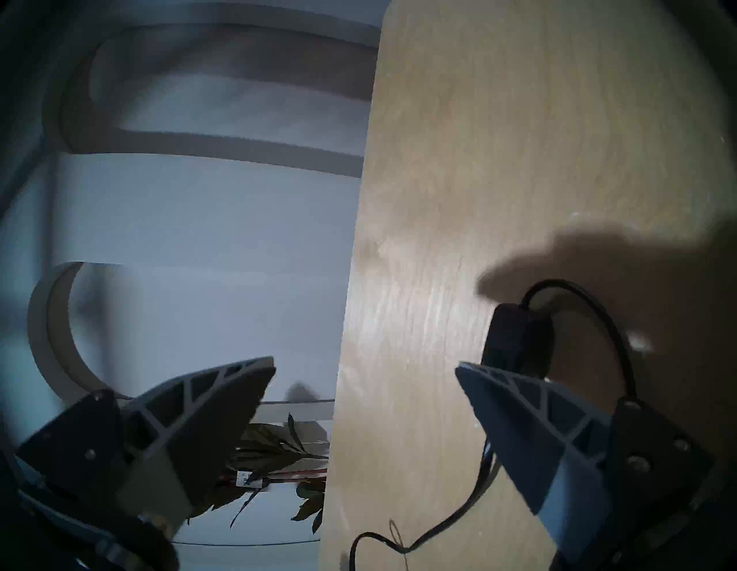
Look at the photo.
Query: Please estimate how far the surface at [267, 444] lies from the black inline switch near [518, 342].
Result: They're about 62.6 inches apart.
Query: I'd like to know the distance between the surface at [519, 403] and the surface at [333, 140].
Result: Somewhere around 64.0 inches.
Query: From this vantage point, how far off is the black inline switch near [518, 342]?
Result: The depth is 4.2 inches.
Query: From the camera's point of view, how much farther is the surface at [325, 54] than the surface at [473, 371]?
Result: Looks like 50.5 inches.
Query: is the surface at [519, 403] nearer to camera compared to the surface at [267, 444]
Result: Yes
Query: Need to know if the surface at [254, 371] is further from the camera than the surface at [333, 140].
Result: No
